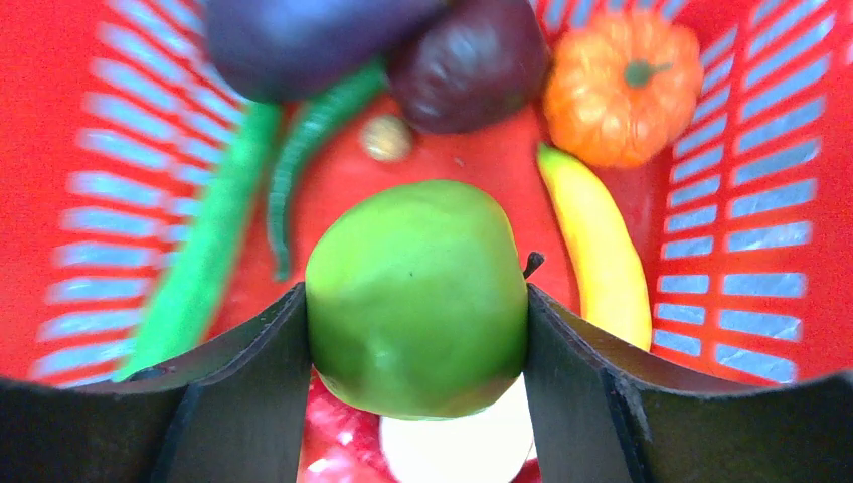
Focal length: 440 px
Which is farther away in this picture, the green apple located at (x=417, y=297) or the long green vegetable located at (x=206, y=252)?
The long green vegetable.

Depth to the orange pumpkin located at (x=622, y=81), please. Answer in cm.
21.0 centimeters.

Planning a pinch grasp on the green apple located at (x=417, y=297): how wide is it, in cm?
6.3 centimeters.

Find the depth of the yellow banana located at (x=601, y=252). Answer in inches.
8.7 inches.

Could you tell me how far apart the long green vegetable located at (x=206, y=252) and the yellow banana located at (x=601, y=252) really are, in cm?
19.8 centimeters.

